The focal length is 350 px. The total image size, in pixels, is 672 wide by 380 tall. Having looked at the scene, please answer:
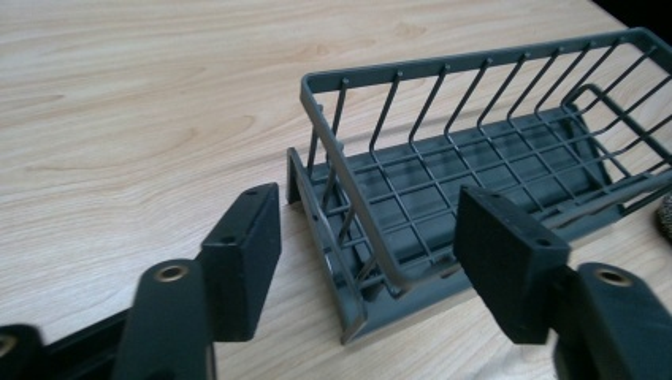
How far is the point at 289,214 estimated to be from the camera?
222mm

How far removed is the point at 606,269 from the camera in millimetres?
66

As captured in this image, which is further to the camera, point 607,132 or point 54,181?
point 607,132

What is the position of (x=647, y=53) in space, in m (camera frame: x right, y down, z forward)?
(0.194, -0.086, 0.213)

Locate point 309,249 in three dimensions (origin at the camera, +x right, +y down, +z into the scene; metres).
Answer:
(-0.016, 0.036, 0.212)

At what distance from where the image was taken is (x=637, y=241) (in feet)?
0.852

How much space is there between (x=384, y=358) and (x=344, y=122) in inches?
6.73

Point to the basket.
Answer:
[442, 182]

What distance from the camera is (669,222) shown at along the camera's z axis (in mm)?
269

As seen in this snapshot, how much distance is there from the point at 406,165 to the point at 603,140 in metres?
0.215

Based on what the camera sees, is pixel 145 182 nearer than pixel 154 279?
No

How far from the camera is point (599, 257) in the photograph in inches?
9.66

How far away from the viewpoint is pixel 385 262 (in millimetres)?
127

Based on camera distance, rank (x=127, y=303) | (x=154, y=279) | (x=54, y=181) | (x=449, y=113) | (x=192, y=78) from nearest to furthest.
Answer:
(x=154, y=279), (x=127, y=303), (x=54, y=181), (x=192, y=78), (x=449, y=113)

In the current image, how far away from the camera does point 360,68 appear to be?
0.173m

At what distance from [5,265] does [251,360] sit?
136 mm

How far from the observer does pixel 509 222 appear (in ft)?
0.260

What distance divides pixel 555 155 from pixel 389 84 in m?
0.147
